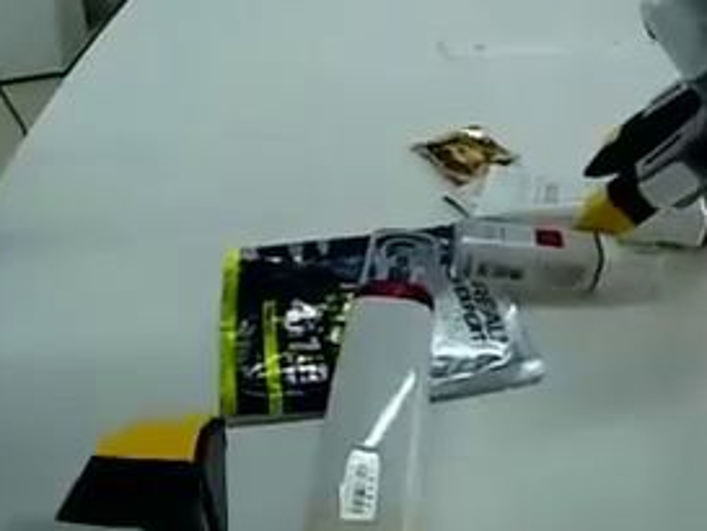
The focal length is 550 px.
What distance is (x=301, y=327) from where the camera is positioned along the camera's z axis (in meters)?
0.290

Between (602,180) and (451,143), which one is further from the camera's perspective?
(451,143)

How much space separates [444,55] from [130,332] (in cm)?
44.7

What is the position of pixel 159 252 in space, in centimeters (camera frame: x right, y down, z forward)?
(-12.8, -0.4, 34.2)

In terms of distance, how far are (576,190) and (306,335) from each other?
0.714ft

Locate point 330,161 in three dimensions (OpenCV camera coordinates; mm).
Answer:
(-19, -77, 411)

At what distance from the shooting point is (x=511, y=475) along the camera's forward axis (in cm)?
22.4

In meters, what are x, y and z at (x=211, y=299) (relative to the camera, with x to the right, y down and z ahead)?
(-0.084, 0.021, 0.312)

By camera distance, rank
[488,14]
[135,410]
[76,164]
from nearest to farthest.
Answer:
1. [135,410]
2. [76,164]
3. [488,14]

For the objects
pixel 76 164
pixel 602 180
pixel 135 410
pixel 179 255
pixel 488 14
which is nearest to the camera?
pixel 135 410

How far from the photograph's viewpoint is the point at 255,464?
0.237m

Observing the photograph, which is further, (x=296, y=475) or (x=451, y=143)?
(x=451, y=143)

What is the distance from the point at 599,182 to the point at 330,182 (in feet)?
0.653

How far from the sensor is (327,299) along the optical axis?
0.304 meters

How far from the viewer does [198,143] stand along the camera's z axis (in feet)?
1.431

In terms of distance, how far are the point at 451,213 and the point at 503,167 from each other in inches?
2.82

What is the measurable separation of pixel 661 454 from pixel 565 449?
0.152ft

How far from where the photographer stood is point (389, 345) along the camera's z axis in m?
0.232

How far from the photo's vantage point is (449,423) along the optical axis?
247mm

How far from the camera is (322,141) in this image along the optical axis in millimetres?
436

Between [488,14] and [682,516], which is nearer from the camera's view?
[682,516]

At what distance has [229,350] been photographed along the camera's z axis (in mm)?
281

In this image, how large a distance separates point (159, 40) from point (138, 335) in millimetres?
473
